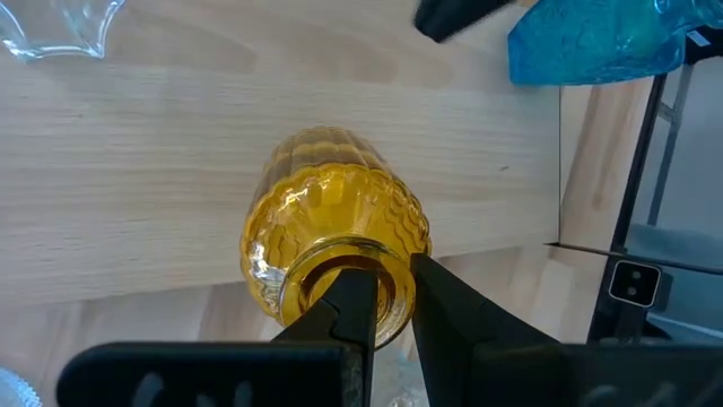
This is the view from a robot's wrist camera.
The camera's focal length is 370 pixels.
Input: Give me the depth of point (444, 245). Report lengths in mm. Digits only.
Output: 279
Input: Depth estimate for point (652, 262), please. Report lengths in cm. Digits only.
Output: 38.4
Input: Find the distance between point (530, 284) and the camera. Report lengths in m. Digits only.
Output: 0.375
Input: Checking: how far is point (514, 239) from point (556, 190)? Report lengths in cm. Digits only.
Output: 6.3
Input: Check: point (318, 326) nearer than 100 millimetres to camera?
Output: Yep.
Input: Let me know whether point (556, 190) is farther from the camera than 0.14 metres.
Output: Yep.
